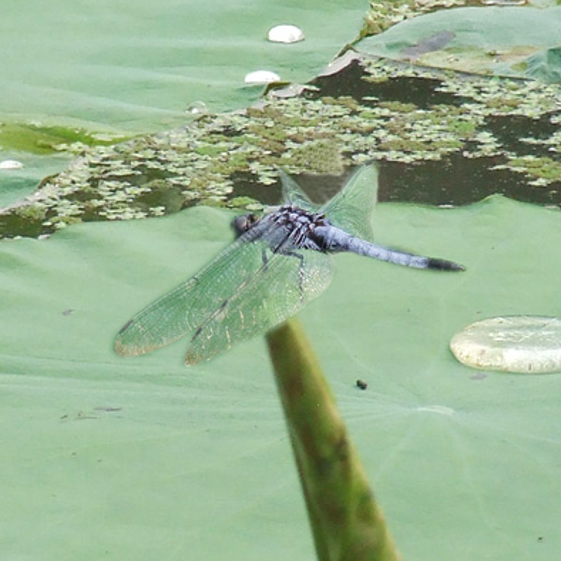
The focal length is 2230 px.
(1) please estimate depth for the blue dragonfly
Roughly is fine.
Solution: 17 inches
